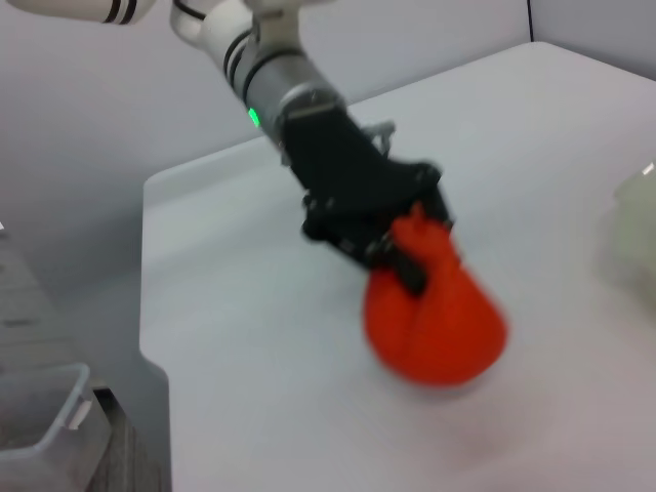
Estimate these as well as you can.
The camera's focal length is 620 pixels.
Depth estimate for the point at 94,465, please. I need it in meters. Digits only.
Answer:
1.458
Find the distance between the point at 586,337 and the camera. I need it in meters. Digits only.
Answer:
0.410
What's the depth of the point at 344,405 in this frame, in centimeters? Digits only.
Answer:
41.3
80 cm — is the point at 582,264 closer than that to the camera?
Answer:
Yes
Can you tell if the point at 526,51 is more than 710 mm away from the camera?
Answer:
Yes
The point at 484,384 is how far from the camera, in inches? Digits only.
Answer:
15.7
